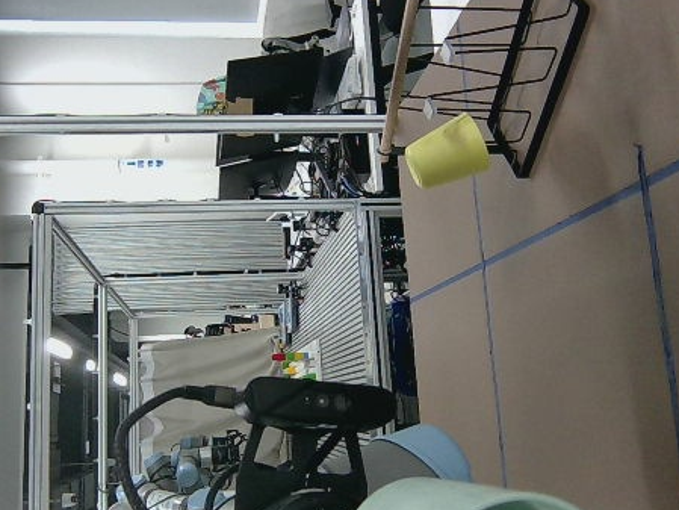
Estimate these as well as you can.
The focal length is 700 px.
Does the spot at pixel 560,509 lie farther from the camera than the spot at pixel 638,486? (Y/N)
N.

For the log: distance between the spot at pixel 649,185 and the spot at pixel 638,486 (m)? Digits only.
0.293

What distance is the spot at pixel 50,224 from the camera at (m)? Digits only.
1.960

Which one is more distant from the lens: the spot at pixel 507,500 or the spot at pixel 239,88?
spot at pixel 239,88

